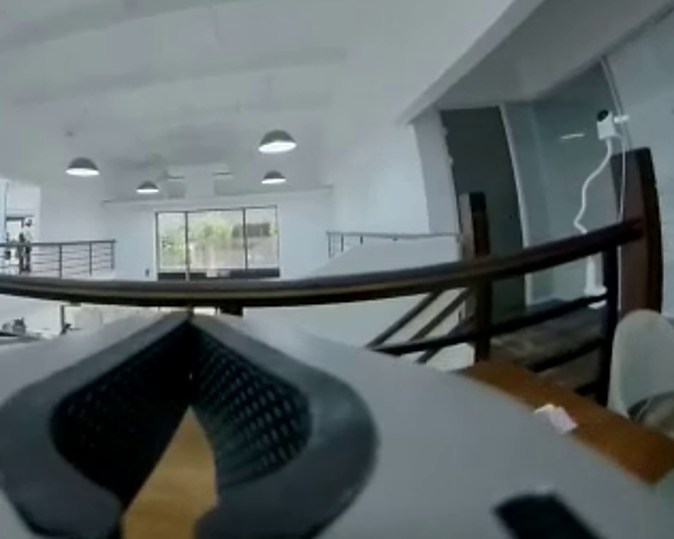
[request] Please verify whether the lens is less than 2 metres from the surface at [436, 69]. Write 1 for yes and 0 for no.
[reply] 0
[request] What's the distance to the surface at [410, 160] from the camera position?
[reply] 3.92 metres.
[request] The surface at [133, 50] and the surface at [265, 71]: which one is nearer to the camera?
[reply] The surface at [133, 50].
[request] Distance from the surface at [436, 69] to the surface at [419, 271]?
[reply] 2.13 metres.
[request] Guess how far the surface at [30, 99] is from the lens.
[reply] 2.90 metres.
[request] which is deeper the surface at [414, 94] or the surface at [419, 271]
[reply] The surface at [414, 94].
